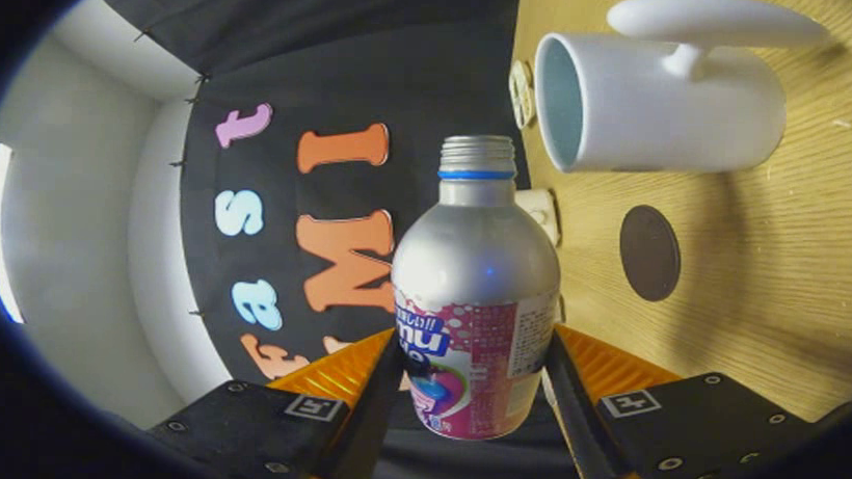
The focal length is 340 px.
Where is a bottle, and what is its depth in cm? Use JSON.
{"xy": [475, 274], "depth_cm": 10.0}
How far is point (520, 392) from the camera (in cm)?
11.5
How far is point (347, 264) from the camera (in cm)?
76.1
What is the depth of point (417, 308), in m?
0.106
